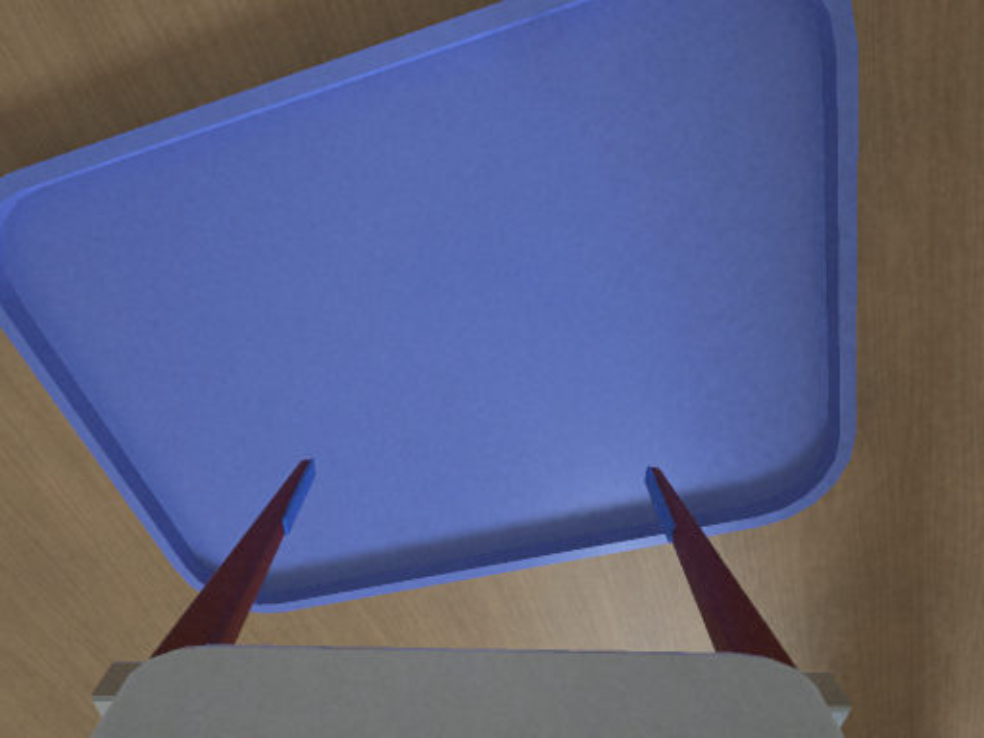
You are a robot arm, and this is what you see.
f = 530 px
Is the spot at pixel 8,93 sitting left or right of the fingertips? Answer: Left
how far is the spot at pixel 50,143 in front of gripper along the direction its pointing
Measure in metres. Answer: 0.072 metres
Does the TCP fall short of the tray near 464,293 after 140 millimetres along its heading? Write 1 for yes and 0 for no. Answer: 0
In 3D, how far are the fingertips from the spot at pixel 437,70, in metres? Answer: 0.115 metres
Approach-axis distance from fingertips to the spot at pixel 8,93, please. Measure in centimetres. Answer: 7.3 centimetres
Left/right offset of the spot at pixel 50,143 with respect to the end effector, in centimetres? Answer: 13.8 centimetres to the left
